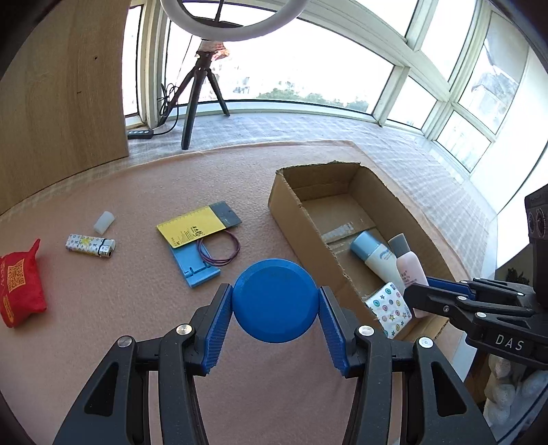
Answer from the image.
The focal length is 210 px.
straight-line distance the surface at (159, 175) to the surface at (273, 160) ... 9 inches
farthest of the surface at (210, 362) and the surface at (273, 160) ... the surface at (273, 160)
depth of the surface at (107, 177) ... 11 inches
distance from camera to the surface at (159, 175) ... 12 inches
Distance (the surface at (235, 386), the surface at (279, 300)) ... 5 inches
